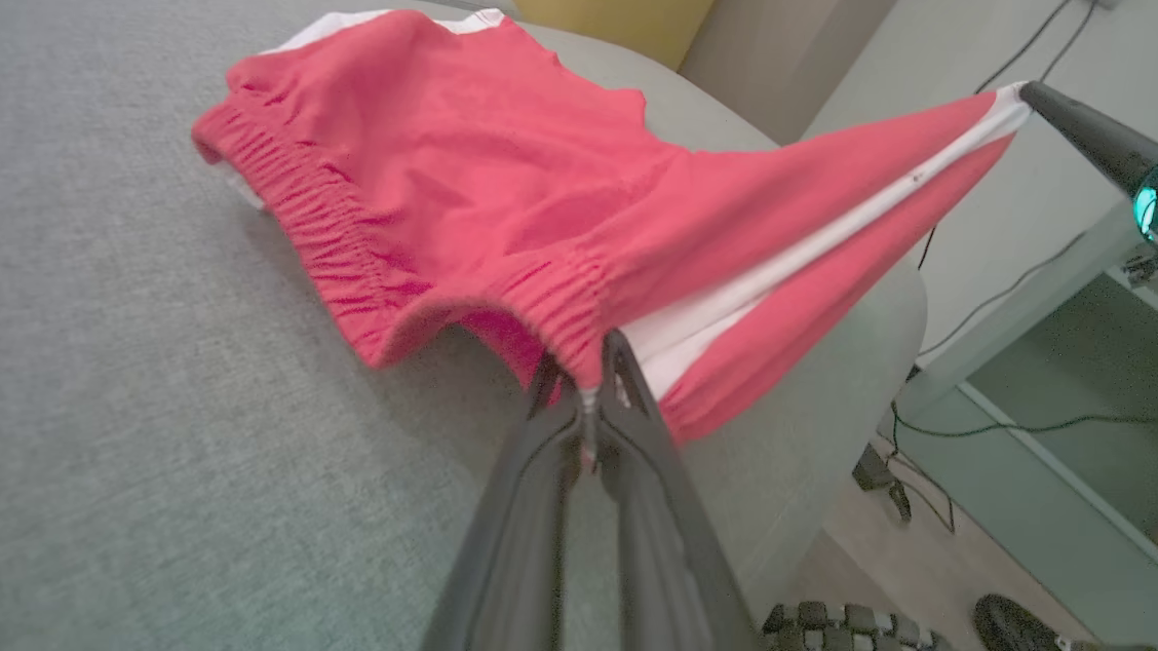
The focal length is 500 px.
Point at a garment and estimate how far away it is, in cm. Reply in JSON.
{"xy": [483, 200], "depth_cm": 20.3}
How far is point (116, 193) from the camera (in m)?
0.15
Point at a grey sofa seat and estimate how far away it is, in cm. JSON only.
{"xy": [203, 485], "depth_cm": 11.4}
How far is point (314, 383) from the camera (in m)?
0.14
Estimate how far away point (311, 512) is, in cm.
12.2
